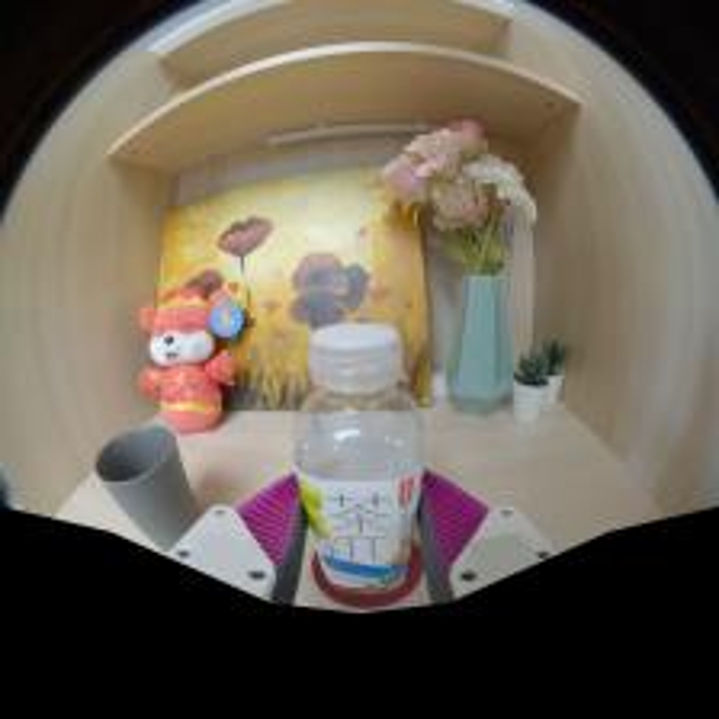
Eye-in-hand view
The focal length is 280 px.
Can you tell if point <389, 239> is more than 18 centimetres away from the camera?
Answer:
yes
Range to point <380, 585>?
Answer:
Estimated at 13.8 centimetres.
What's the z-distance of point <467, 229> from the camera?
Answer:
Point <467, 229> sits about 34.0 centimetres away.
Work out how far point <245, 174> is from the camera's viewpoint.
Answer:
Somewhere near 43.5 centimetres.
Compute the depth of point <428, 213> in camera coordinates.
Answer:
It's 42.6 centimetres away.
